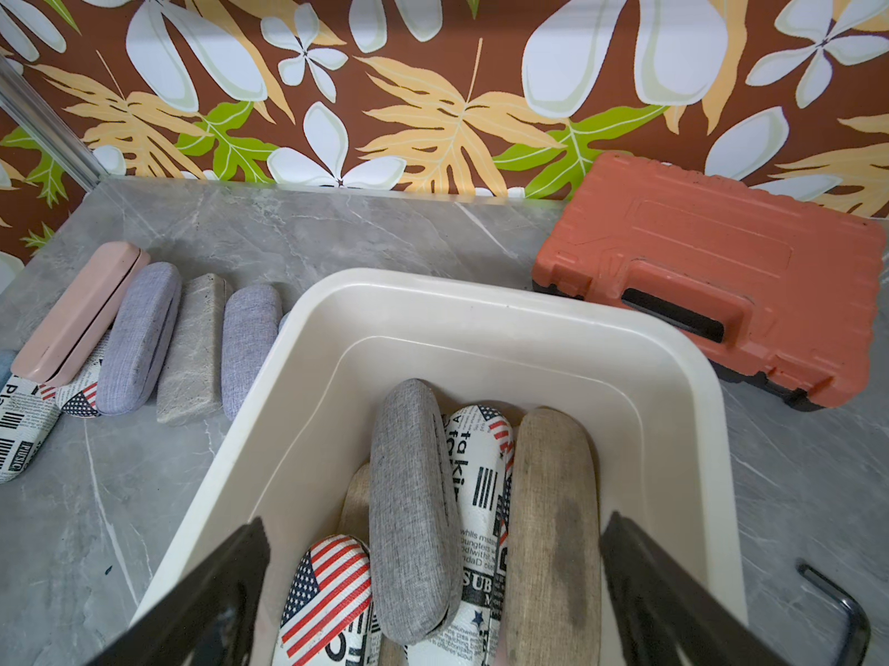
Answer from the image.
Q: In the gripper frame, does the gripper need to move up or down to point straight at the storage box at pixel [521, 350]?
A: down
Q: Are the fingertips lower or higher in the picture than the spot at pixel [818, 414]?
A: lower
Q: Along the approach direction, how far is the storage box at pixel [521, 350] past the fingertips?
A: 5.6 in
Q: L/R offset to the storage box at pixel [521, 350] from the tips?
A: 2.3 in to the right
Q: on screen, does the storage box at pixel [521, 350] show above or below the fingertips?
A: above
